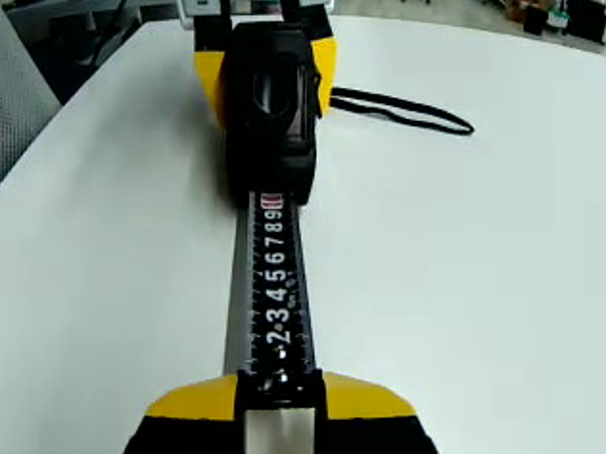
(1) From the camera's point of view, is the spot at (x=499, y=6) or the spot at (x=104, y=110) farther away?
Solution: spot at (x=499, y=6)
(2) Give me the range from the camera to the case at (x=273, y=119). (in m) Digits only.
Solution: 0.183
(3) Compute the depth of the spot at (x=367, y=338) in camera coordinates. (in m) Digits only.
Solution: 0.162
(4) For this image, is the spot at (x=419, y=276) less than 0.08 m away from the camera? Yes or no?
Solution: no
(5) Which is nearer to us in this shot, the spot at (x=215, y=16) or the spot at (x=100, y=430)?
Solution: spot at (x=100, y=430)
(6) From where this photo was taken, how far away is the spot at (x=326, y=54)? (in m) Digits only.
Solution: 0.230
